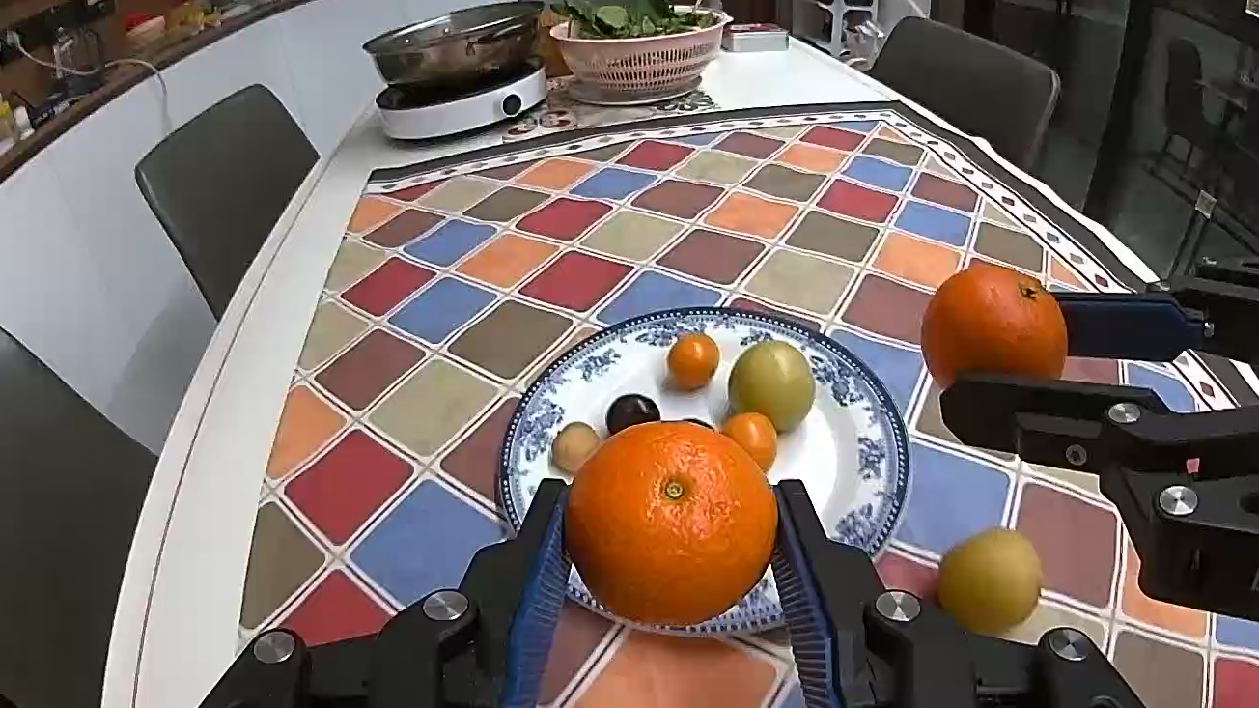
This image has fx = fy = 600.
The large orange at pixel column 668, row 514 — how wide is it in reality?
My estimate is 3.7 centimeters.
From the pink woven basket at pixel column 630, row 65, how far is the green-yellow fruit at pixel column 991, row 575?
approx 68.4 centimeters
